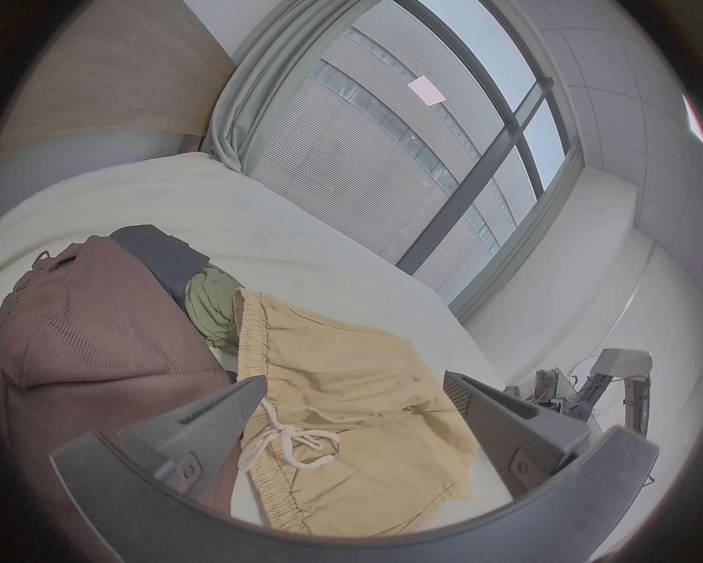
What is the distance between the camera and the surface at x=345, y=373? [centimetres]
21.1

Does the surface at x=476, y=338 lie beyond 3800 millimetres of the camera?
No.

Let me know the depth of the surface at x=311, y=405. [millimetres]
176

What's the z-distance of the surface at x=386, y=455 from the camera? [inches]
8.1

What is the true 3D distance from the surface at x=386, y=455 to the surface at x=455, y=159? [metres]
1.654

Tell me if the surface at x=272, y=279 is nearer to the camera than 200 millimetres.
No.

